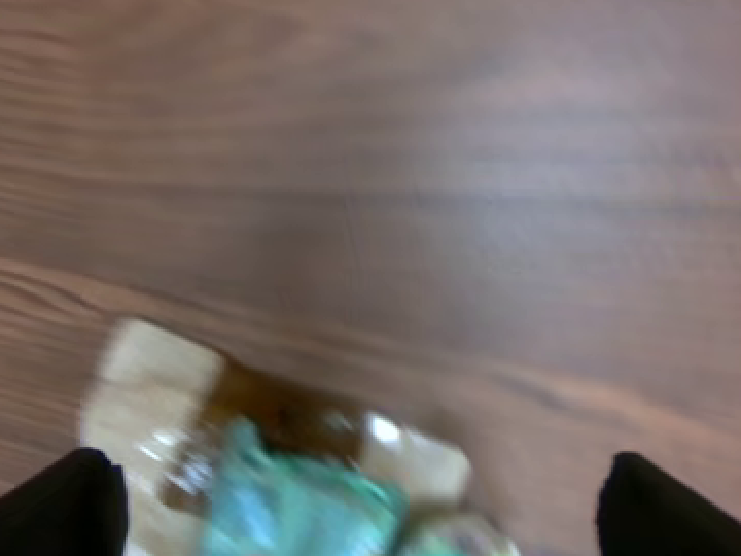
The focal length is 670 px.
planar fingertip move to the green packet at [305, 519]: 0.6 in to the left, 5.0 in down
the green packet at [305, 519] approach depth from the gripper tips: 4.3 in
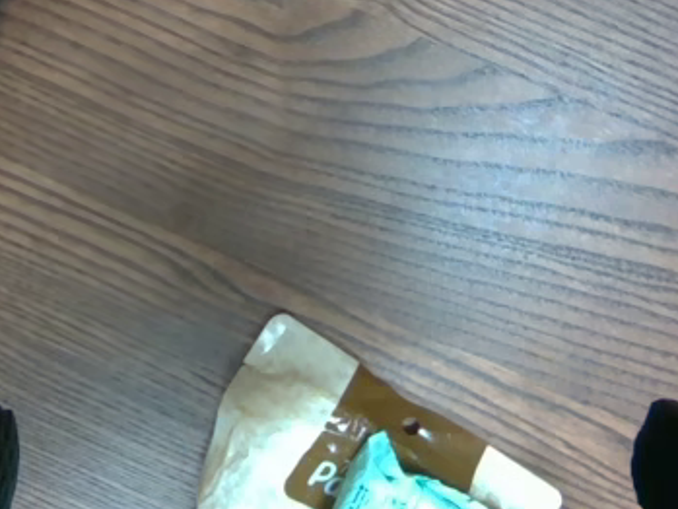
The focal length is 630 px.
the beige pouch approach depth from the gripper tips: 5.3 in
